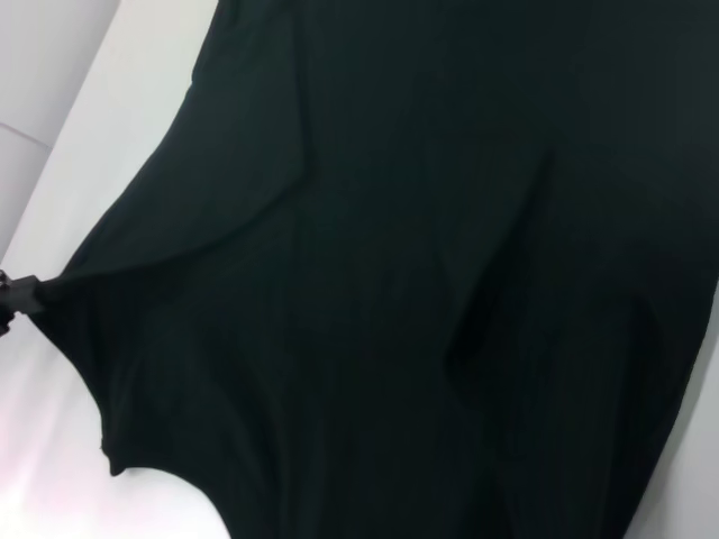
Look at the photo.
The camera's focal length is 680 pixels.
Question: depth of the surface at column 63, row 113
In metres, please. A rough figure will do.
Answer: It's about 0.84m away.

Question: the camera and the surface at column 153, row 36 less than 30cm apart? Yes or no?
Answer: No.

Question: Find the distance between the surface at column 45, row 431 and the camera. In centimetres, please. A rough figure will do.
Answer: Roughly 51cm.

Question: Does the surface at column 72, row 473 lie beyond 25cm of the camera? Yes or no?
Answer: Yes.

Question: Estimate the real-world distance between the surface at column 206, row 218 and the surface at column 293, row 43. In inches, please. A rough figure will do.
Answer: Roughly 5in in a straight line.

